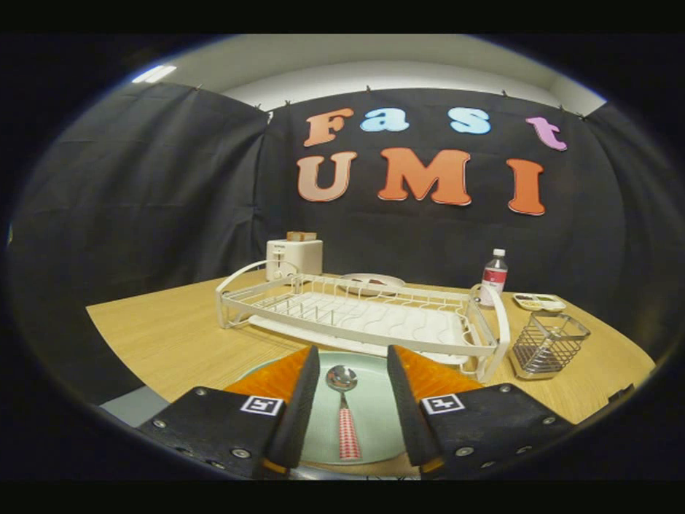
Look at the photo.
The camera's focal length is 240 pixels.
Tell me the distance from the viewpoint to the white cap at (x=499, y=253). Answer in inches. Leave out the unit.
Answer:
19.6
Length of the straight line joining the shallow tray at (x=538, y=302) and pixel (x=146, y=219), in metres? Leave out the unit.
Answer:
1.347
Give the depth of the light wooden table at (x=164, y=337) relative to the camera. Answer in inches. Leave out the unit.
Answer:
11.5
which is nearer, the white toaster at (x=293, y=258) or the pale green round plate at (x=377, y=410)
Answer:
pale green round plate
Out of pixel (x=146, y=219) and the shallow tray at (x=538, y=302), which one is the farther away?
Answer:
pixel (x=146, y=219)
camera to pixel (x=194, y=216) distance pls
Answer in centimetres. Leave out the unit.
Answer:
85.6
